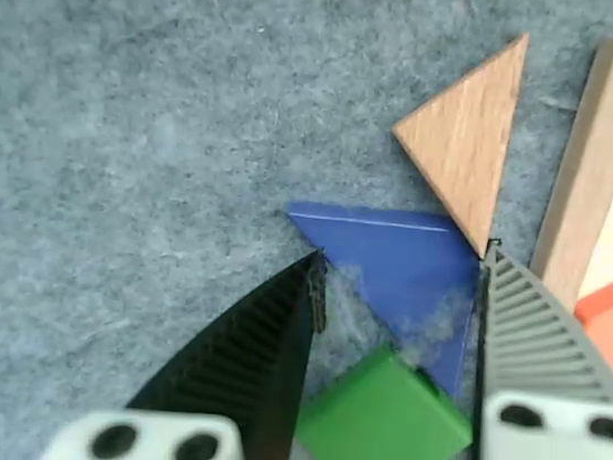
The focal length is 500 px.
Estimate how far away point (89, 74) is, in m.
0.11
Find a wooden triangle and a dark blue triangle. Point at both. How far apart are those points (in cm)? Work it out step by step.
Wooden triangle: at (465, 142), depth ~ 10.8 cm
Dark blue triangle: at (381, 237), depth ~ 12.1 cm
Difference in the image plane ~ 2.7 cm
Depth difference = 12.1 - 10.8 = 1.3 cm
Distance = sqrt(difference in the image plane**2 + depth difference**2) = sqrt(2.7**2 + 1.3**2) = 3.0 cm
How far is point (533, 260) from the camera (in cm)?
12.3
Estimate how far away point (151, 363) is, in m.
0.14
